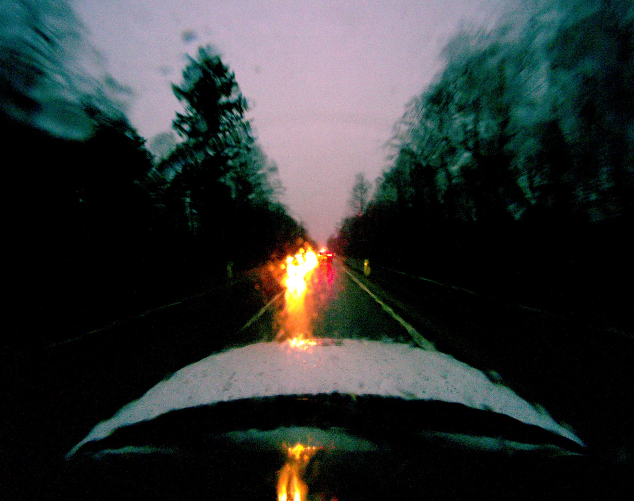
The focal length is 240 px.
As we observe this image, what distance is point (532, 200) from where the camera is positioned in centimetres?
1112

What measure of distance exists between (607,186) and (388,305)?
1063 cm

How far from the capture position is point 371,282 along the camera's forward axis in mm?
11587

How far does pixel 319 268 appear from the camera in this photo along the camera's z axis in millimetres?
25145

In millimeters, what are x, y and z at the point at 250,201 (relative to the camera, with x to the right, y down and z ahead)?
(-9946, -6594, 33157)

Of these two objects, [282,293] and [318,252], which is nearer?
[282,293]

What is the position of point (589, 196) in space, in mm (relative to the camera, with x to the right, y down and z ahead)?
(10327, -2004, 9152)

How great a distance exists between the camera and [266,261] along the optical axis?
41.5 meters

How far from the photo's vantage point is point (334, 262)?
25114 millimetres

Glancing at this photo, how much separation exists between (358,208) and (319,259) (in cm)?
3225

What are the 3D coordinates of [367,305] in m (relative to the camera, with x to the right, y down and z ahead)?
(1.27, 1.55, 6.59)

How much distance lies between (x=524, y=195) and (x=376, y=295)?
10285mm

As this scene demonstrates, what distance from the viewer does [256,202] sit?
32480mm

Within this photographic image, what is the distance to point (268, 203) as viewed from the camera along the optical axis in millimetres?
33167

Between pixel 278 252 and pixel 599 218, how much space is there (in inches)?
2266

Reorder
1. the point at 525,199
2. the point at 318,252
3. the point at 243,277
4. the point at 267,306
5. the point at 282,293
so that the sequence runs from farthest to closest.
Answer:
the point at 318,252 > the point at 243,277 > the point at 525,199 > the point at 282,293 > the point at 267,306

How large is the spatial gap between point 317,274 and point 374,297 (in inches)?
685

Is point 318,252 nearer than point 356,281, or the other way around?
point 356,281

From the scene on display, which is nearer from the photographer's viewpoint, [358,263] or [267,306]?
[267,306]

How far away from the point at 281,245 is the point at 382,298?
55723mm

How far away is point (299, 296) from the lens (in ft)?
25.9

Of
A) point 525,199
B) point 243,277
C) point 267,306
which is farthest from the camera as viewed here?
point 243,277

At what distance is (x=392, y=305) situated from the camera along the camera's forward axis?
21.9ft
